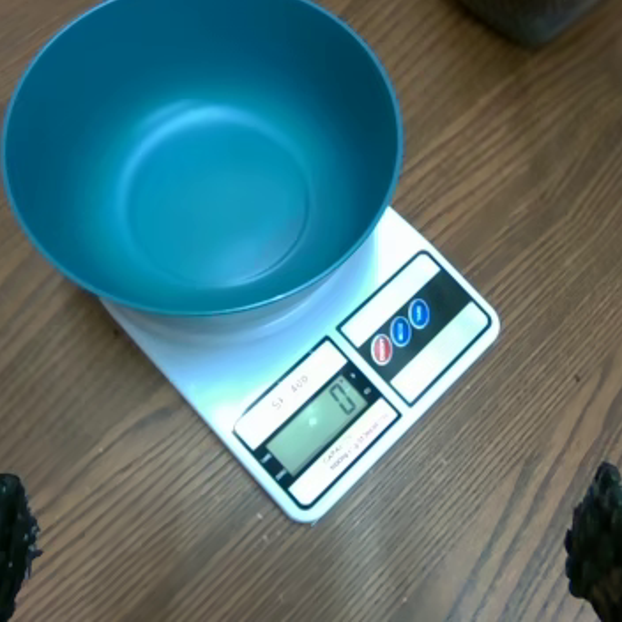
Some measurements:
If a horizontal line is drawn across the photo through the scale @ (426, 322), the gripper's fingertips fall below it.
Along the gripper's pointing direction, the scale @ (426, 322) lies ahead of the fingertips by 19.8 cm.
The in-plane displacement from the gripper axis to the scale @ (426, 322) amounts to 6.0 cm right and 7.0 cm down.
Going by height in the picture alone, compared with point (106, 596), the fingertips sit higher.
